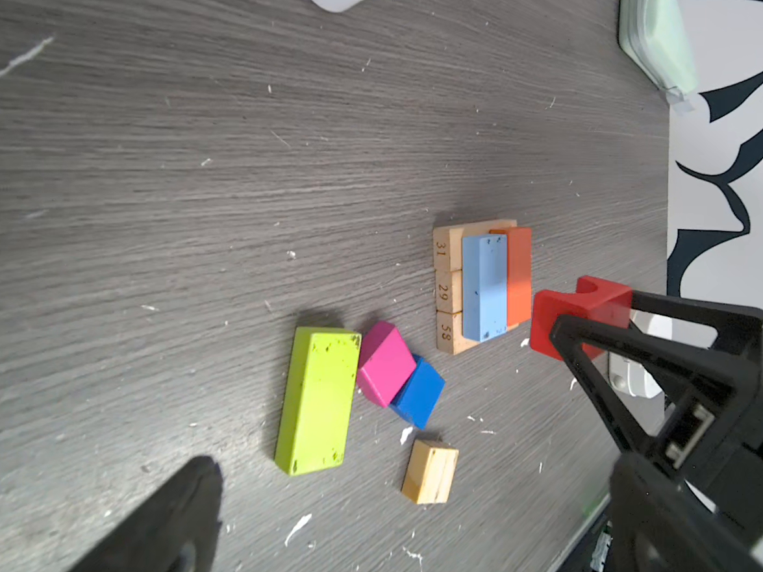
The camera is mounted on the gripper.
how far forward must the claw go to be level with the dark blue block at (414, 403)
12.1 centimeters or so.

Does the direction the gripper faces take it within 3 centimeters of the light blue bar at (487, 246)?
no

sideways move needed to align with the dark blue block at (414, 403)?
Approximately 0.6 centimeters right.

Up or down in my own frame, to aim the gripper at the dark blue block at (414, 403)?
You'd move down.

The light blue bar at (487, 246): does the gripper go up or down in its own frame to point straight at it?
It's down in the gripper's frame.

